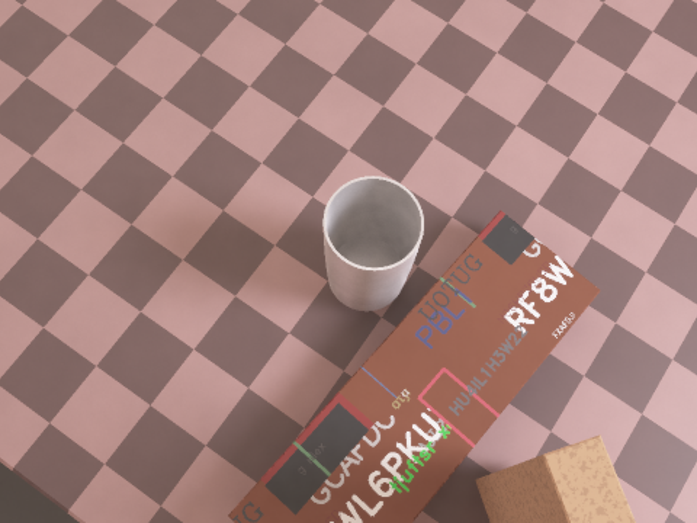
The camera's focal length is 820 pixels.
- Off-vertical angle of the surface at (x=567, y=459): 90°
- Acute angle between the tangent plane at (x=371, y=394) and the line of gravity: 90°
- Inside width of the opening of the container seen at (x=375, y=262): 5cm
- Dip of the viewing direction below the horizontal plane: 71°
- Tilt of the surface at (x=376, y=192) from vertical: 1°
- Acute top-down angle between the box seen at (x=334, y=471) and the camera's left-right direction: 48°
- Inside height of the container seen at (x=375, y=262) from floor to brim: 8cm
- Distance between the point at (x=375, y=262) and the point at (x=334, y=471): 13cm
